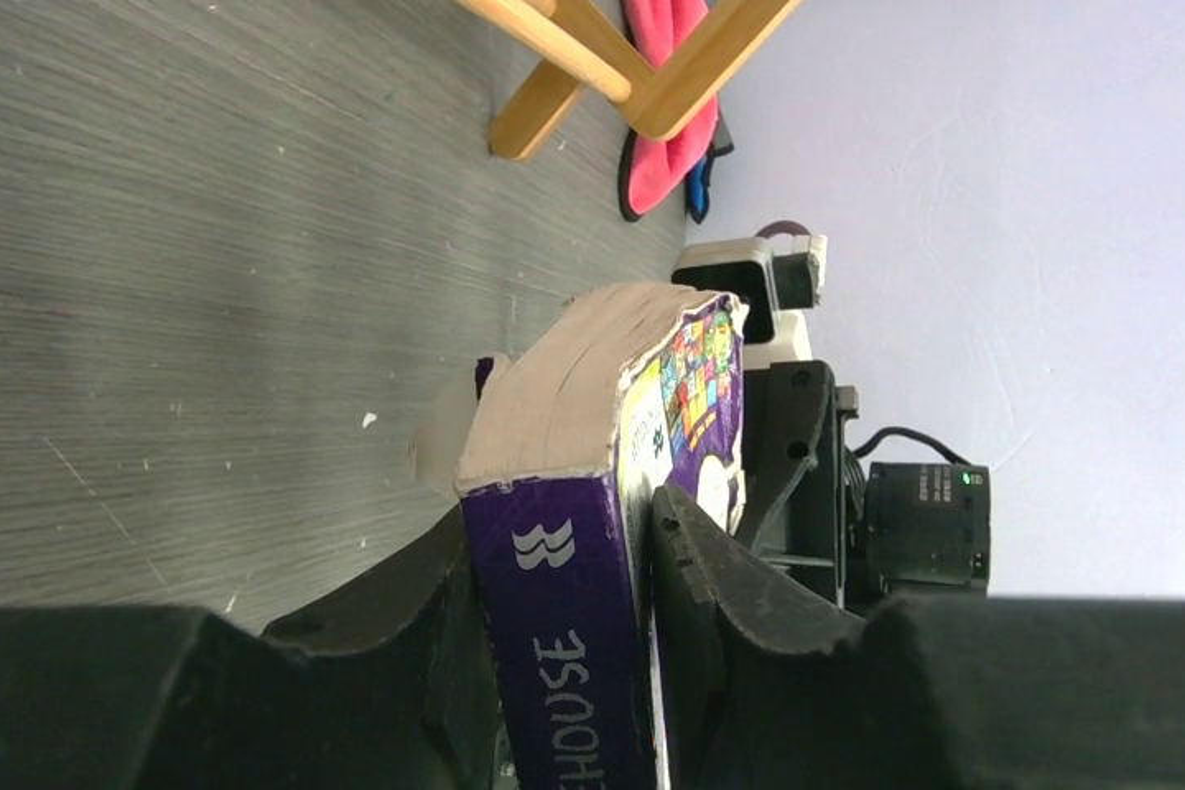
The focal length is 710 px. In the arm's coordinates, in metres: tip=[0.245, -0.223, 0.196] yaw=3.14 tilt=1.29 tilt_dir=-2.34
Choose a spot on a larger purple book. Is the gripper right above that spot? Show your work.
Larger purple book: pixel (606, 418)
Spot straight below the gripper: (38, 433)
Error right in the picture ≈ -0.040 m, after correcting for the viewing angle (in raw pixels, the point is right of the landing spot)
Error up in the picture ≈ 0.020 m
Picture right, in the arm's axes = (cos(yaw), sin(yaw)) = (cos(3.14), sin(3.14)) = (-1.000, 0.002)
Picture up, in the arm's axes = (-sin(yaw), cos(yaw)) = (-0.002, -1.000)
Move = error right * picture right + error up * picture up = -0.040 * (-1.000, 0.002) + 0.020 * (-0.002, -1.000) = (0.040, -0.020) m
Goal = tip + move = (0.245, -0.223) + (0.040, -0.020) = (0.285, -0.243) m
Length of the move = sqrt(0.040^2 + (-0.020)^2) = 0.045 m
Lined up (within 0.02 m)? 0.045 >= 0.02, so no
